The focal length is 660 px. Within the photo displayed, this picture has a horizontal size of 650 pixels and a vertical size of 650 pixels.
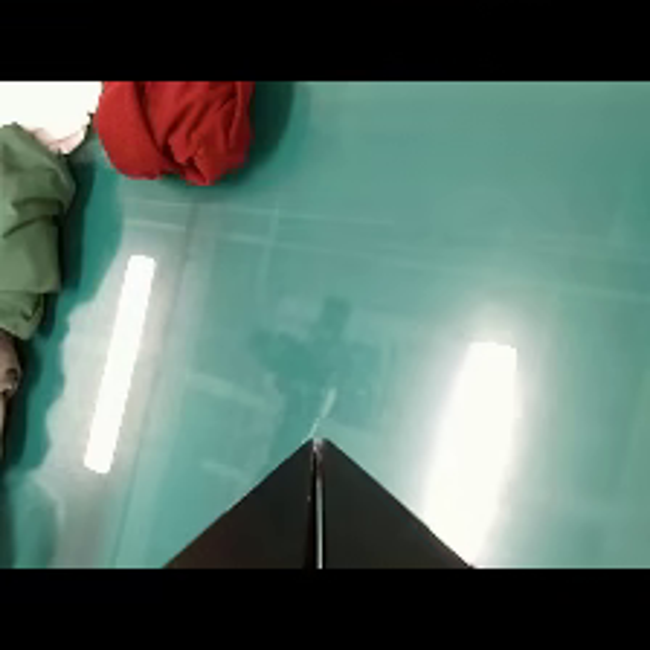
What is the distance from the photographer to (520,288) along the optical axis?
49.5 centimetres

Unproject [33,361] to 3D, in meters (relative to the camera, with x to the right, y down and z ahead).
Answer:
(-0.306, 0.000, 0.821)

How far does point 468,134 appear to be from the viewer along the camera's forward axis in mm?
533

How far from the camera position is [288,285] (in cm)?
61.4

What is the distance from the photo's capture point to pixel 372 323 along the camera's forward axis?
0.56 m

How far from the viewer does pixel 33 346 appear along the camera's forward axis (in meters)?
0.82

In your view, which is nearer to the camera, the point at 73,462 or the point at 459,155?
the point at 459,155

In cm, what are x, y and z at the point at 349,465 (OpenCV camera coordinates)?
(1.5, 2.3, 14.7)

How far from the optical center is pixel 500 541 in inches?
19.02

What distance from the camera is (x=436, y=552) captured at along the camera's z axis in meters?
0.11

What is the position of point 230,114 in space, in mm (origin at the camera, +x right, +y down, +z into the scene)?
(-46, -223, 602)

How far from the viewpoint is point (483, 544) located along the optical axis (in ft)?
1.61

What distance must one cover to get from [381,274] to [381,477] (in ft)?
0.56

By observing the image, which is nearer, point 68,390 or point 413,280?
point 413,280

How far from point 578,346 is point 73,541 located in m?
0.56

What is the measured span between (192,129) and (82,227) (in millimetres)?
258

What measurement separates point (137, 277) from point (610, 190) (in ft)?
1.54

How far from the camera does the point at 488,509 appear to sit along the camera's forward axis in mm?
490

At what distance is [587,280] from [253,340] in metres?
0.29

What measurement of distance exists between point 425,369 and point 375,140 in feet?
0.68
